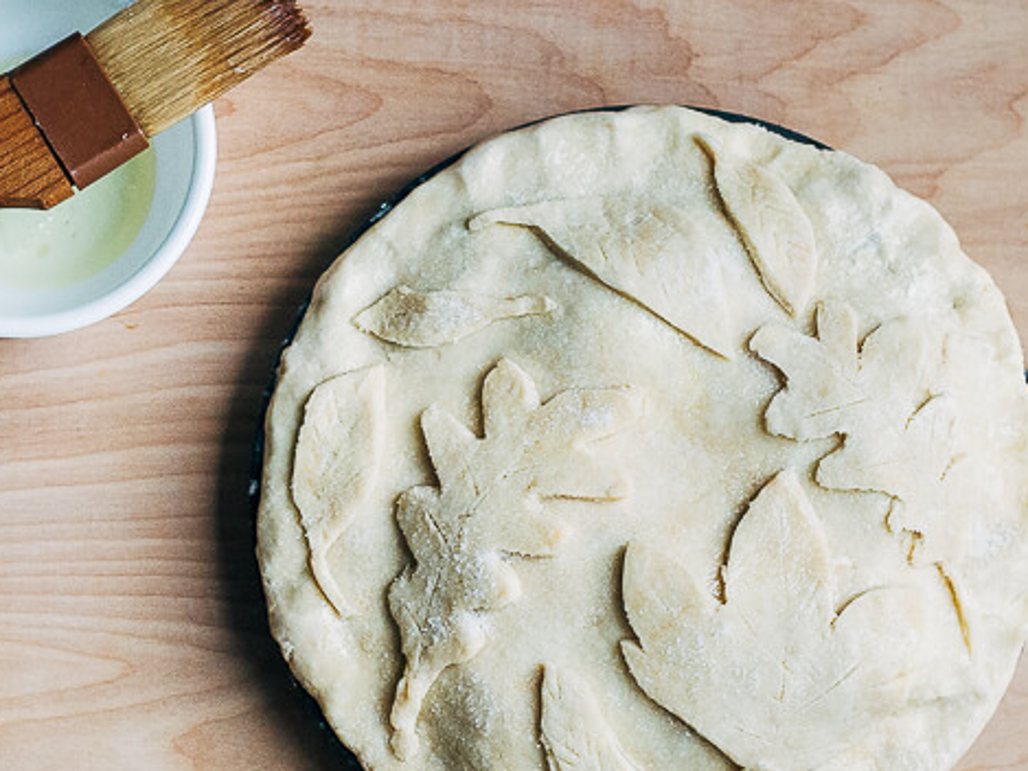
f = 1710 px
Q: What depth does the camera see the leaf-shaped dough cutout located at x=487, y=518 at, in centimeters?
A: Around 52.1 cm.
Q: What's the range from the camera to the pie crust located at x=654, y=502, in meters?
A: Around 0.526 m.
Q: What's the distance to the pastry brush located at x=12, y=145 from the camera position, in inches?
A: Around 19.4 in.
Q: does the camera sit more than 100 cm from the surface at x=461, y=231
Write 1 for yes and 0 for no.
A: 0
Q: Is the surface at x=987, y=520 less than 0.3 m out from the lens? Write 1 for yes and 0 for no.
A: 0
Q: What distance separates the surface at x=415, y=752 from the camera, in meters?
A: Around 0.534 m.
